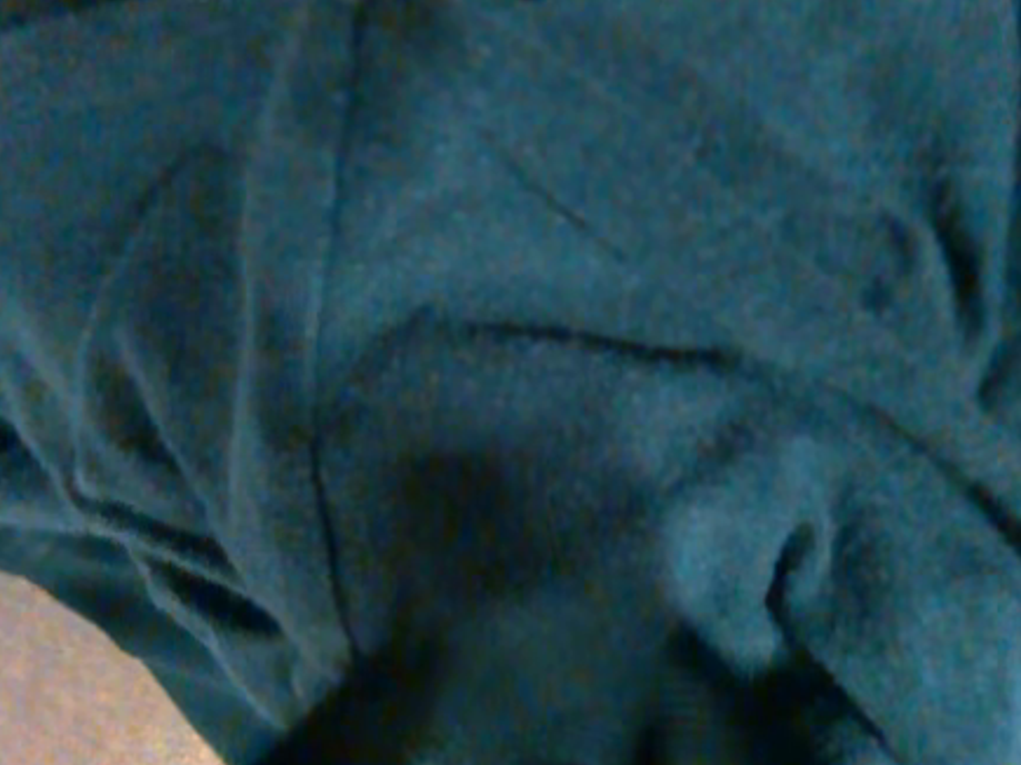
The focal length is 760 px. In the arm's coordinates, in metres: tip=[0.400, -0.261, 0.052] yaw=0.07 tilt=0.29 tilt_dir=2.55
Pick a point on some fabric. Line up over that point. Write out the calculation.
Fabric: at (444, 303)
Where the gripper would land: (538, 673)
Offset right in the image: about -0.020 m
Offset up in the image: about 0.043 m
Image right, in the arm's axes = (cos(yaw), sin(yaw)) = (cos(0.07), sin(0.07)) = (0.998, 0.070)
Image up, in the arm's axes = (-sin(yaw), cos(yaw)) = (-0.070, 0.998)
Move = offset right * image right + offset up * image up = -0.020 * (0.998, 0.070) + 0.043 * (-0.070, 0.998) = (-0.023, 0.042) m
New position = tip + move = (0.400, -0.261) + (-0.023, 0.042) = (0.377, -0.219) m
Distance to move = sqrt((-0.023)^2 + 0.042^2) = 0.048 m
Lined up before the move (within 0.02 m)? 0.048 >= 0.02, so no
